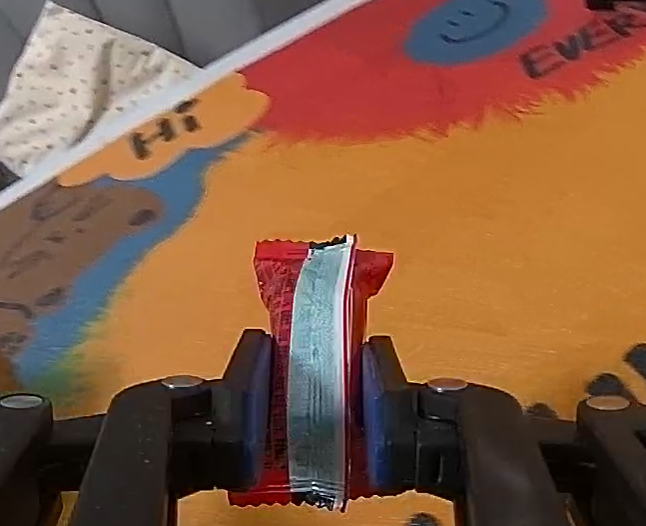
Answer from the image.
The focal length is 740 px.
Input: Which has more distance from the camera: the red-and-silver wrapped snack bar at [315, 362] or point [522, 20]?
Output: Point [522, 20] is the farther one.
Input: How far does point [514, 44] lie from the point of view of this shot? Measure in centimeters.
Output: Somewhere near 40.9 centimeters.
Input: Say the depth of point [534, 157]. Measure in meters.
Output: Somewhere near 0.339 meters.
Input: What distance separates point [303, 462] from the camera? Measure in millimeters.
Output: Roughly 121 millimeters.
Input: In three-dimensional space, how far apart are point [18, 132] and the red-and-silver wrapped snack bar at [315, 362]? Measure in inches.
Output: I get 37.6 inches.
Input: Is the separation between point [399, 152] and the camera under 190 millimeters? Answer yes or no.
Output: no
